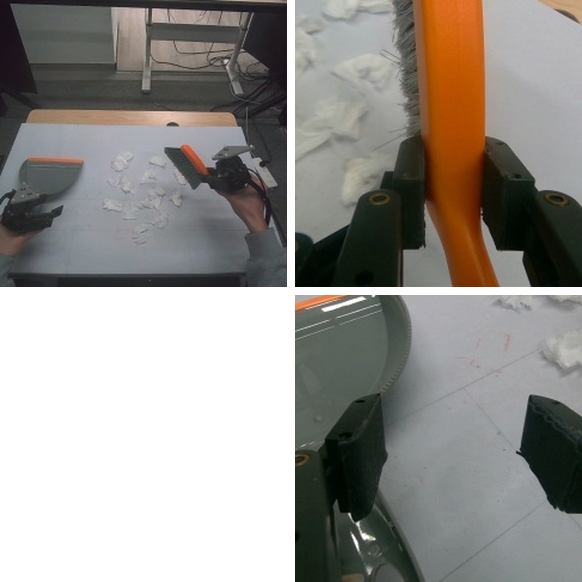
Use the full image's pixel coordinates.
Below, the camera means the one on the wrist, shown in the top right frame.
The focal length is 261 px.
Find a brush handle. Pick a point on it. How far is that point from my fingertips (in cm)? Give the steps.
Where the fingertips would meet: pixel (449, 158), depth: about 11.2 cm
Brush handle: pixel (453, 119), depth: about 8.9 cm
Ahead = object depth - fingertip depth = 8.9 - 11.2 = -2.3 cm
Right of the fingertips: about 0.0 cm
Down from the fingertips: about -1.5 cm
Total distance = sqrt(ahead^2 + right^2 + down^2) = sqrt((-2.3)^2 + 0.0^2 + (-1.5)^2) = 2.7 cm
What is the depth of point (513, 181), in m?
0.074
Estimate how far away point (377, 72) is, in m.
0.253
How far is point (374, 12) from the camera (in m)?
0.293
